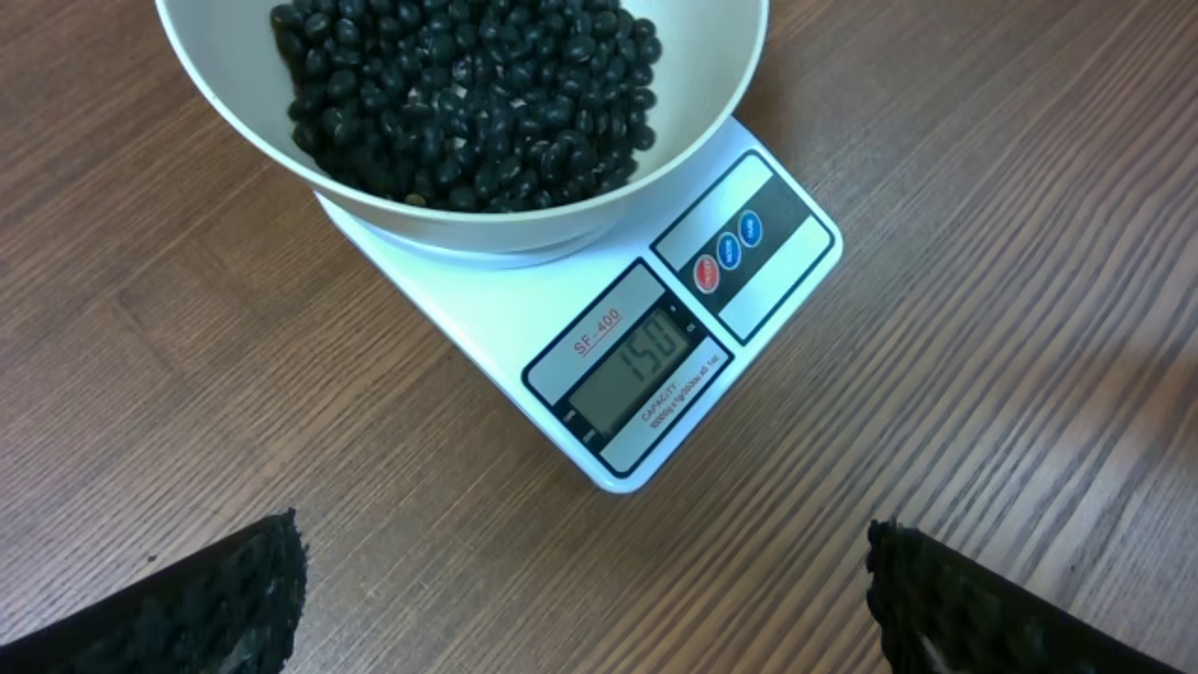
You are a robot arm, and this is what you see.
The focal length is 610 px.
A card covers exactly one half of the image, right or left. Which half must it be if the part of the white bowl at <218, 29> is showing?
right
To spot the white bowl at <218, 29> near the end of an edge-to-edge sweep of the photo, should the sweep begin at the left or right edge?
right
